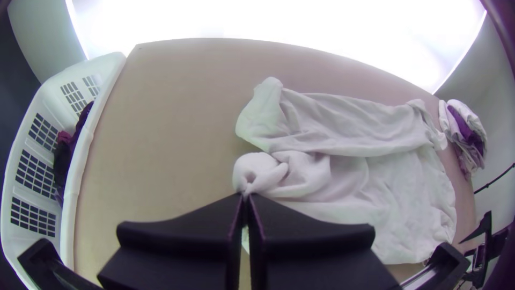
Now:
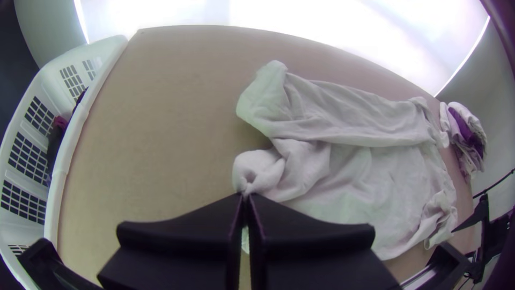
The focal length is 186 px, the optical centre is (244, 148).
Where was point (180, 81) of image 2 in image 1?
[181, 98]
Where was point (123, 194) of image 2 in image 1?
[134, 210]
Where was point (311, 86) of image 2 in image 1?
[309, 98]
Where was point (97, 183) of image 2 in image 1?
[108, 201]
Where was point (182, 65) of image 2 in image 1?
[182, 81]
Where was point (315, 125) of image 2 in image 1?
[312, 139]
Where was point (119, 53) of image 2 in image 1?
[120, 69]
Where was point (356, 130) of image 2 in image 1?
[353, 139]
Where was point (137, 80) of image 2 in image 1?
[139, 98]
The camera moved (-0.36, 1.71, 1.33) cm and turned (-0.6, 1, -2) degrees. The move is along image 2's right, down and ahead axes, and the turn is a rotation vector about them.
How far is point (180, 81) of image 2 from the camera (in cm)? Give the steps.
Same point in image 1: (181, 98)
Lens distortion: too large to triangulate
Depth ≈ 25.5 cm
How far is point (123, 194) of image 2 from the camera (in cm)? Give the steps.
Same point in image 1: (134, 210)
Lens distortion: too large to triangulate
Depth ≈ 17.2 cm
